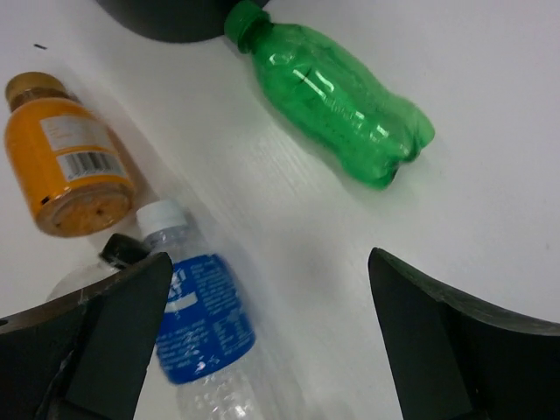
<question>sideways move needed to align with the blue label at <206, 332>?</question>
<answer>That's 1.5 inches left.</answer>
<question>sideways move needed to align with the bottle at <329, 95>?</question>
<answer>That's 1.4 inches right.</answer>
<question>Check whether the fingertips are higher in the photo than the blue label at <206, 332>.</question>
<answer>Yes.</answer>
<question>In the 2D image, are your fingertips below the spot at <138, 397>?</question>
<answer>No.</answer>
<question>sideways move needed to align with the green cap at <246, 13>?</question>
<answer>That's 0.7 inches left.</answer>
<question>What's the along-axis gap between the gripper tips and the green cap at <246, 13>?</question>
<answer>6.9 inches from the fingertips.</answer>
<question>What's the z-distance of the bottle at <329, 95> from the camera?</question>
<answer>I'd say 8.7 inches.</answer>
